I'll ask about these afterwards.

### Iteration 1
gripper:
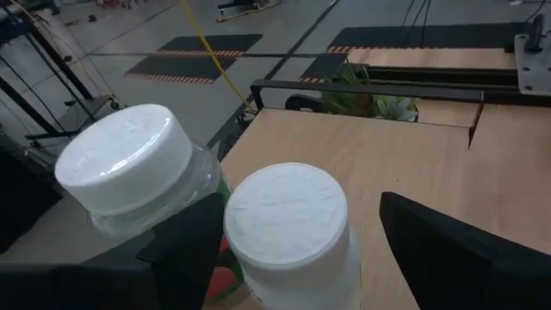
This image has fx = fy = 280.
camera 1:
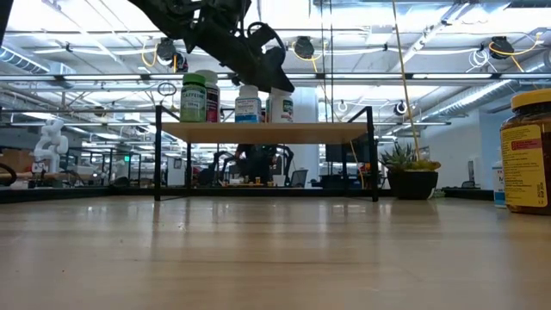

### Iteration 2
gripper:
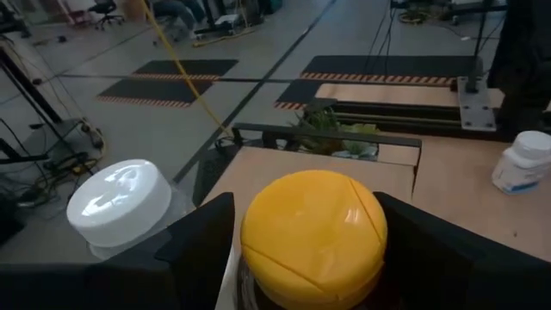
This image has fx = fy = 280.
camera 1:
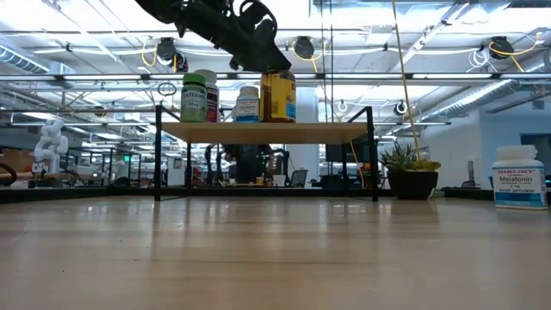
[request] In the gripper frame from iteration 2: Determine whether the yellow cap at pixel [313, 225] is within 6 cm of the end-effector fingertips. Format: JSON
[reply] {"value": true}
